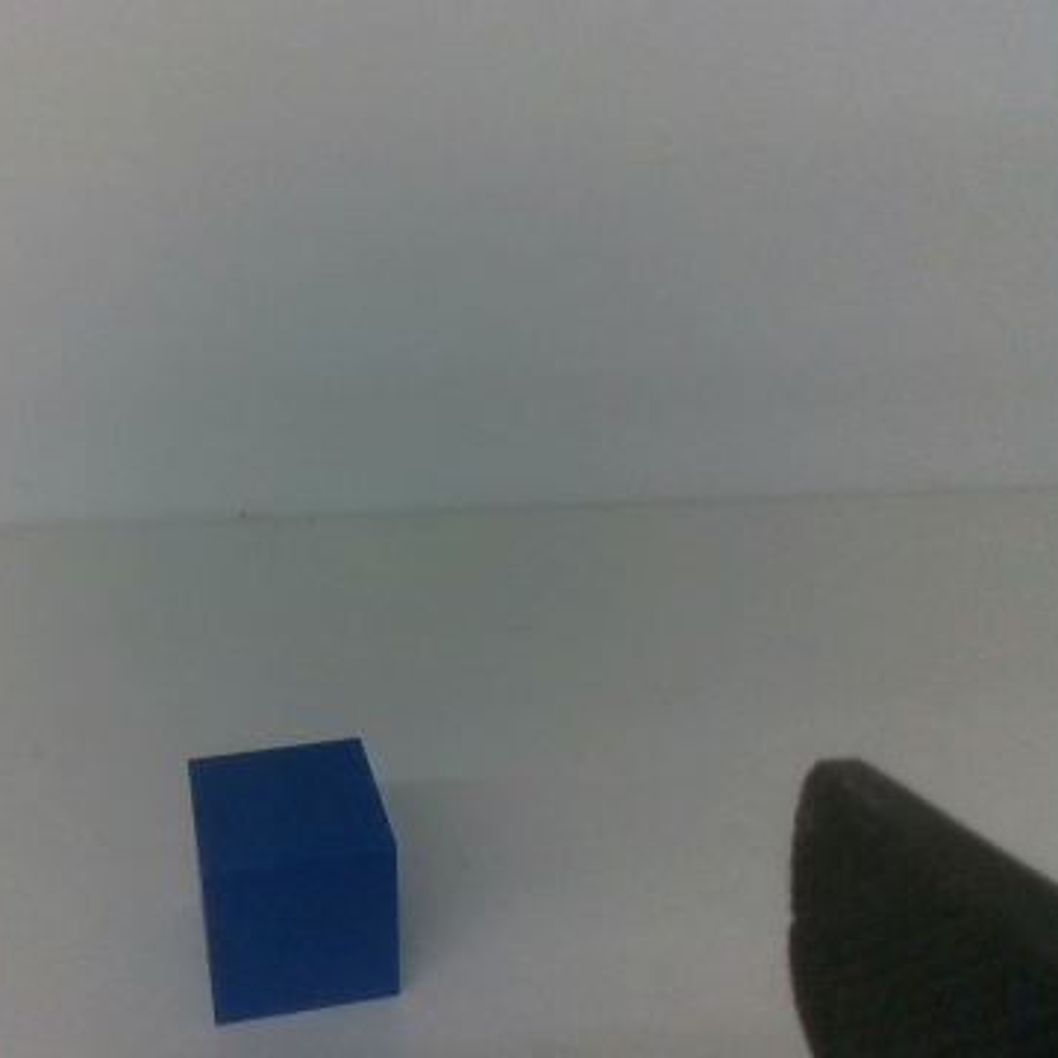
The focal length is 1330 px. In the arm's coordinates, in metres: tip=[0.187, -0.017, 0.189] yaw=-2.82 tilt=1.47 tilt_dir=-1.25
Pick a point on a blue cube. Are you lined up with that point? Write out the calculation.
Blue cube: at (292, 880)
Spot straight below the gripper: below the picture
Error right in the picture ≈ -0.015 m
Error up in the picture ≈ 0.162 m
Picture right, in the arm's axes = (cos(yaw), sin(yaw)) = (cos(-2.82), sin(-2.82)) = (-0.949, -0.316)
Picture up, in the arm's axes = (-sin(yaw), cos(yaw)) = (0.316, -0.949)
Move = error right * picture right + error up * picture up = -0.015 * (-0.949, -0.316) + 0.162 * (0.316, -0.949) = (0.065, -0.149) m
New position = tip + move = (0.187, -0.017) + (0.065, -0.149) = (0.252, -0.166) m
Length of the move = sqrt(0.065^2 + (-0.149)^2) = 0.163 m
Lined up (within 0.02 m)? 0.163 >= 0.02, so no
